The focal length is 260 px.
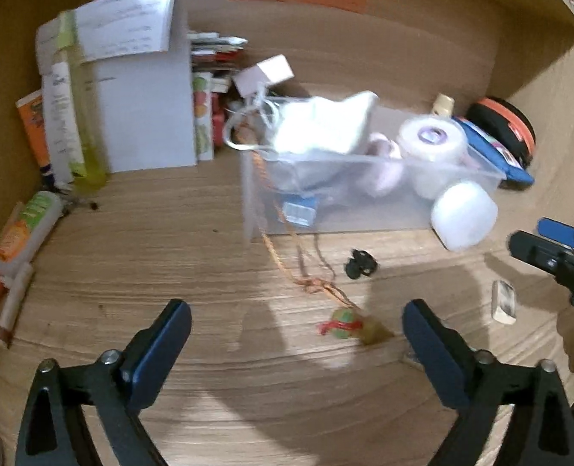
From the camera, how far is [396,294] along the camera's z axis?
0.590 feet

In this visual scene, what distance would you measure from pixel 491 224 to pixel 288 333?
0.214m

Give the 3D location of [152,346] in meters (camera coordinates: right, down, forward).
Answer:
(-0.044, 0.037, 0.072)

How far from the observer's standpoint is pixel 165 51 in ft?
0.658

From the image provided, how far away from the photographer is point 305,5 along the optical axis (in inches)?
10.93

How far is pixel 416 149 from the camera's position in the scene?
20.2cm

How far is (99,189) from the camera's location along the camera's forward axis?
253mm

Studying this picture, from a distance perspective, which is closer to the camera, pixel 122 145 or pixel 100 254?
pixel 100 254

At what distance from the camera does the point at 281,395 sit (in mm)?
125

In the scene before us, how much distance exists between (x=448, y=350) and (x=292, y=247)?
0.154 metres

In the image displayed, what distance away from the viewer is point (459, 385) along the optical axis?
0.180ft

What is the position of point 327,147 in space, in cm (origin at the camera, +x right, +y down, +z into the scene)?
(2.6, -5.6, 16.6)

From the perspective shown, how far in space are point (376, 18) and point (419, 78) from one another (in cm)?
13.8

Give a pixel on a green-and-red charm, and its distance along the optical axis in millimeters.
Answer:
(342, 328), 143 millimeters

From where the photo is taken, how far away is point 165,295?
0.166 metres

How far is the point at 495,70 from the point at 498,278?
468mm

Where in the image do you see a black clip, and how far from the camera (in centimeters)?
[359, 265], 18.4 centimeters

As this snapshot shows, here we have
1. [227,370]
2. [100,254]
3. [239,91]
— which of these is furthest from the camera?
[239,91]

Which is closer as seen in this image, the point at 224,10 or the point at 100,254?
the point at 100,254
